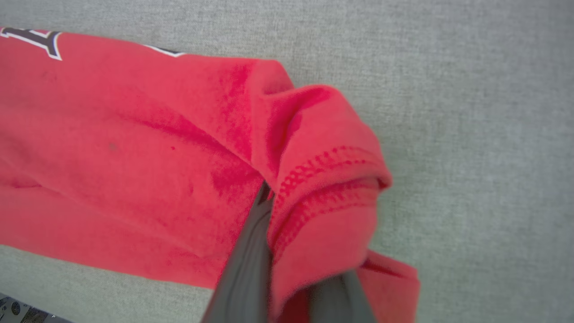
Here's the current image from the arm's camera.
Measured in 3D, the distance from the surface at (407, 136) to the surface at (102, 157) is 16.9cm.
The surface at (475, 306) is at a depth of 10.1cm.
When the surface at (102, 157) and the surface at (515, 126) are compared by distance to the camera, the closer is the surface at (515, 126).
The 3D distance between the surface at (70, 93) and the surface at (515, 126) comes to 24.6cm.
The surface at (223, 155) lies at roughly 11.3cm from the camera.
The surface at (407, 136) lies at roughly 10.7cm from the camera.
